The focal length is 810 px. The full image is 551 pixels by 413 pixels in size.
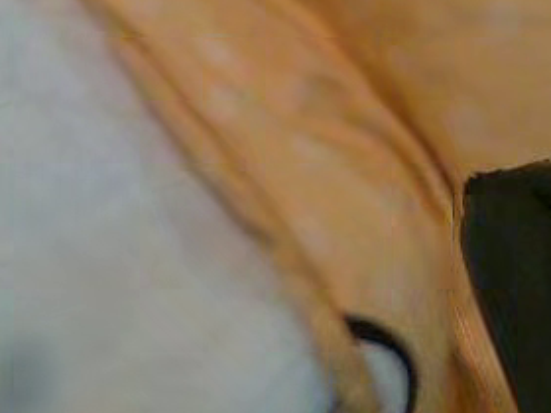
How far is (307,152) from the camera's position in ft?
0.785

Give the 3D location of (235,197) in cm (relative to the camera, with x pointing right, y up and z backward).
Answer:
(-1.2, 0.3, -23.6)

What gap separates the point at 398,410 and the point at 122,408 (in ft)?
0.248

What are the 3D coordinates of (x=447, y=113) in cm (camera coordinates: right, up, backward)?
(4.7, 2.7, -23.3)

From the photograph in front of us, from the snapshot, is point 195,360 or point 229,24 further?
point 229,24

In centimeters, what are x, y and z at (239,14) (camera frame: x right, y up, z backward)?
(-1.2, 6.1, -25.3)

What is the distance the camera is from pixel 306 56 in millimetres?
250

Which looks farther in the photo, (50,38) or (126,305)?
(50,38)

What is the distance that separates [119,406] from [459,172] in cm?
11.4

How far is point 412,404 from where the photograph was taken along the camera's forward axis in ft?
0.758

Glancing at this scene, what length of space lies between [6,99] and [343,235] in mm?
108

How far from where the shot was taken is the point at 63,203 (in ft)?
0.731

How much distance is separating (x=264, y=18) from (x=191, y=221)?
0.070m

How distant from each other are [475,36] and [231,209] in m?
0.083

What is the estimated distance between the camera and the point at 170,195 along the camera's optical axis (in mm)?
236

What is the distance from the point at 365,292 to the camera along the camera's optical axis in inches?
9.01

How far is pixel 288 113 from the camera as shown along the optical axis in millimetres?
244

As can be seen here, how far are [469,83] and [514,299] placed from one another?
5.56 inches

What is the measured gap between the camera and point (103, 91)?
9.80 inches

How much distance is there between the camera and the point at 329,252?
0.230 meters
